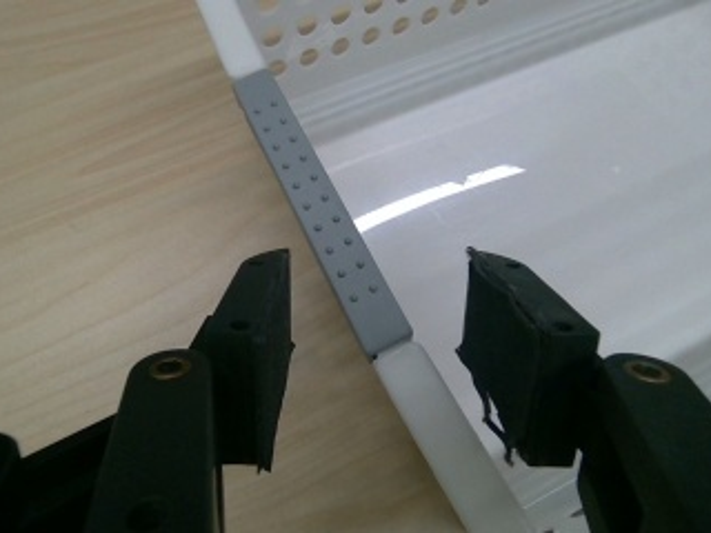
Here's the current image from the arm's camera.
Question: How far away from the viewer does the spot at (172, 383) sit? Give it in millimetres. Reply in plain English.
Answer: The range from the camera to the spot at (172, 383) is 66 millimetres.

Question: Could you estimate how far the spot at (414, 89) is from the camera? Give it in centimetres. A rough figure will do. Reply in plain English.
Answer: The spot at (414, 89) has a depth from the camera of 23 centimetres.

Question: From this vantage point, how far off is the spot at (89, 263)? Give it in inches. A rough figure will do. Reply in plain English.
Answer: The camera sees the spot at (89, 263) at a depth of 7 inches.

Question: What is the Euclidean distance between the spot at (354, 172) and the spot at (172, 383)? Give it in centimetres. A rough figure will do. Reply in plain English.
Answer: The vector from the spot at (354, 172) to the spot at (172, 383) has a length of 16 centimetres.

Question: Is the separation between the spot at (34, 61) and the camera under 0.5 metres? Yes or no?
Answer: Yes.

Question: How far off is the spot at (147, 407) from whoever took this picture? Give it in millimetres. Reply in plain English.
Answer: Seen from the camera, the spot at (147, 407) lies at a depth of 61 millimetres.

